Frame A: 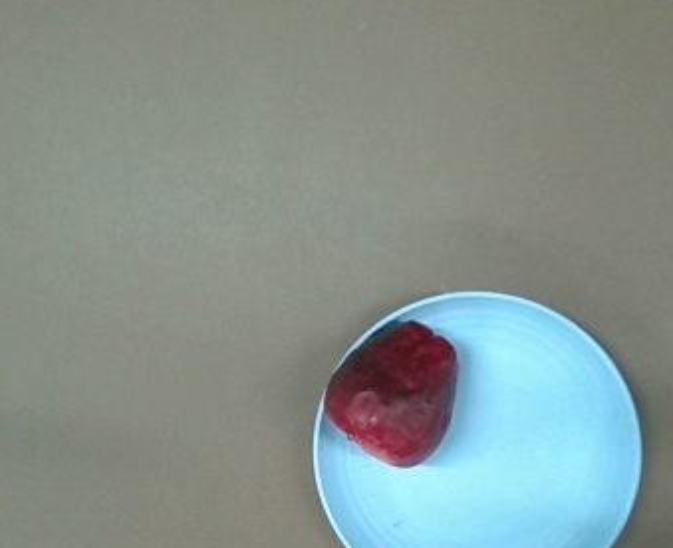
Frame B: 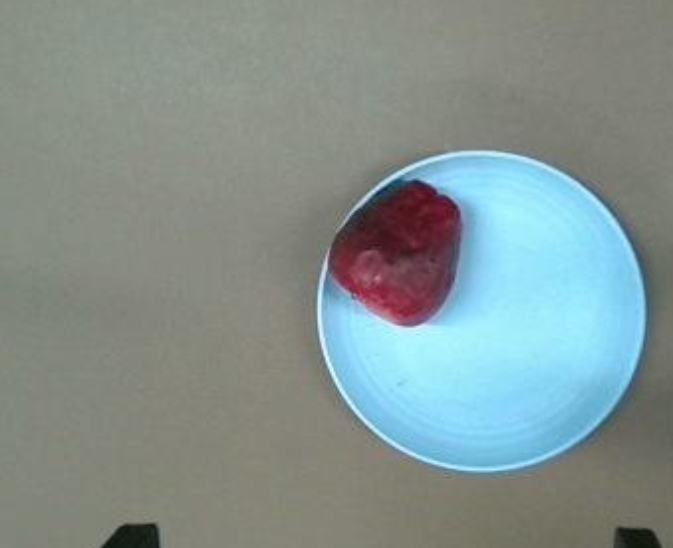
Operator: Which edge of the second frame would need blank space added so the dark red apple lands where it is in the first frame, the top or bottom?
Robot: top
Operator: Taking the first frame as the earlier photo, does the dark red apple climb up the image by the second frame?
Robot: yes
